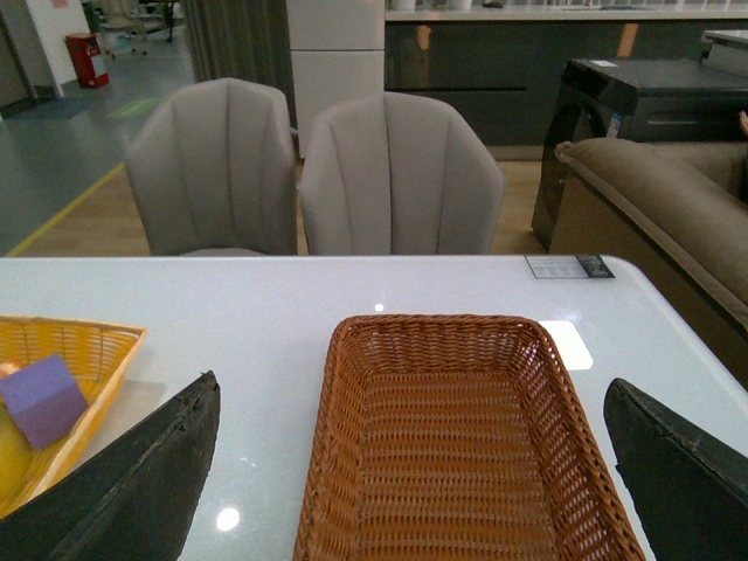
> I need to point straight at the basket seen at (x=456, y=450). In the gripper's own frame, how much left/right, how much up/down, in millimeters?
Right: 74 mm, then down: 309 mm.
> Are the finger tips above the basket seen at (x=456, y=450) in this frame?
Yes.
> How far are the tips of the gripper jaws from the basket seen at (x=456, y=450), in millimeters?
Roughly 403 mm.
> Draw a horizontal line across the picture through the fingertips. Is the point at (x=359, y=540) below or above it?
Below.
